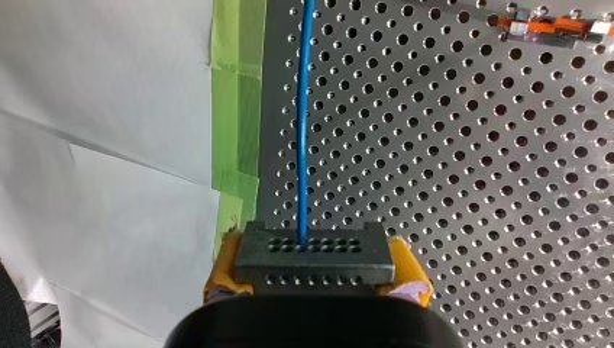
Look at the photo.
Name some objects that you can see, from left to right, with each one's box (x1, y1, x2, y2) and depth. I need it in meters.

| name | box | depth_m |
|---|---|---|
| white paper sheet | [0, 0, 213, 184] | 0.434 |
| white paper sheet | [0, 116, 219, 341] | 0.517 |
| green tape | [211, 0, 266, 254] | 0.373 |

